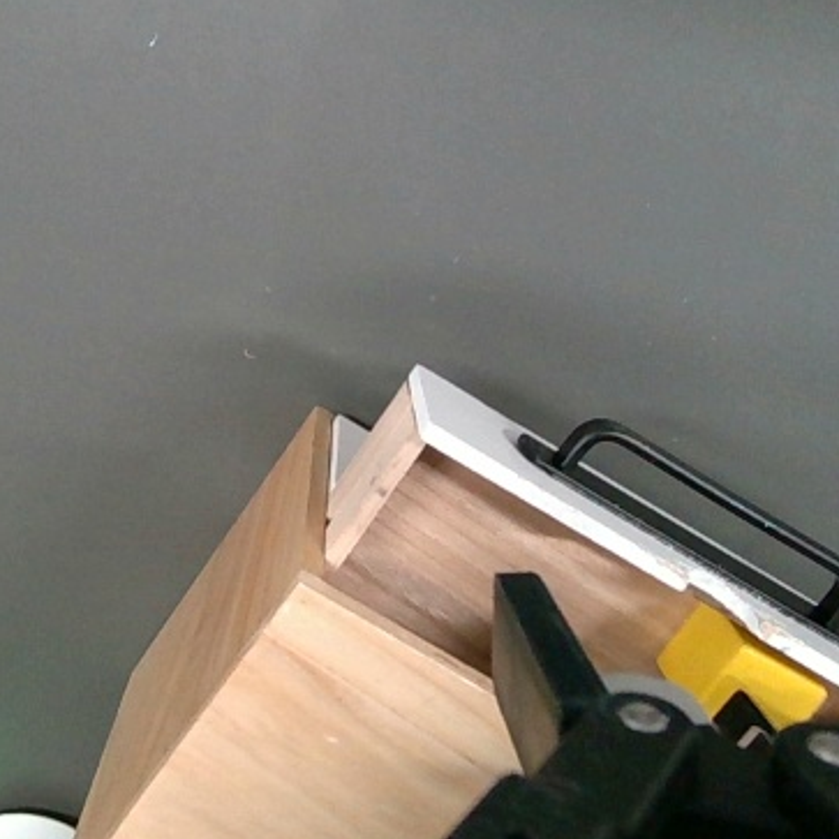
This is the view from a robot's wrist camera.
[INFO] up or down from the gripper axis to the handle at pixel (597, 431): down
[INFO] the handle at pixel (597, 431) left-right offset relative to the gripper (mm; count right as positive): +153
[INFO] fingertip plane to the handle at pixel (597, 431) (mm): 258
